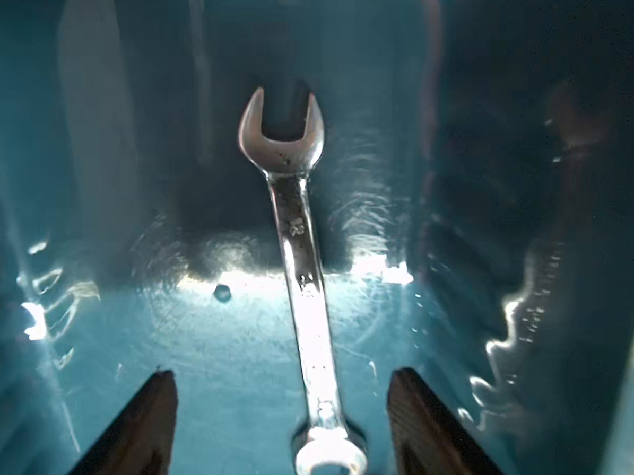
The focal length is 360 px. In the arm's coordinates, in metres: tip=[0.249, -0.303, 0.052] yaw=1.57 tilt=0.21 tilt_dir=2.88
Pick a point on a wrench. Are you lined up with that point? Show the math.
Wrench: pixel (300, 265)
Where the gripper would land: (278, 311)
Gap right in the picture ≈ 0.007 m
Gap up in the picture ≈ 0.017 m
Picture right, in the arm's axes = (cos(yaw), sin(yaw)) = (cos(1.57), sin(1.57)) = (0.001, 1.000)
Picture up, in the arm's axes = (-sin(yaw), cos(yaw)) = (-1.000, 0.001)
Move = gap right * picture right + gap up * picture up = 0.007 * (0.001, 1.000) + 0.017 * (-1.000, 0.001) = (-0.017, 0.007) m
New position = tip + move = (0.249, -0.303) + (-0.017, 0.007) = (0.232, -0.296) m
Distance to move = sqrt((-0.017)^2 + 0.007^2) = 0.018 m
Lined up (within 0.02 m)? 0.018 < 0.02, so yes
